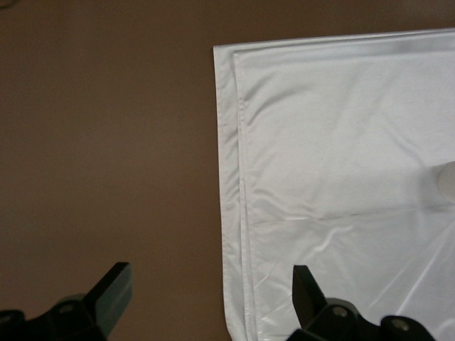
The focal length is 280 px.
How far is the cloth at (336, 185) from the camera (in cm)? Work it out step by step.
Actual size: about 43.6 cm
Edges: (220, 185), (436, 185)
Size in the image = 436 - 220 = 216 px
Distance from the camera = focal length * actual size / size in the image = 280 * 43.6 / 216 = 56.5 cm
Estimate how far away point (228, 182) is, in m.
0.573
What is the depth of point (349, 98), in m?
0.550
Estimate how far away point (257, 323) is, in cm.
58.4
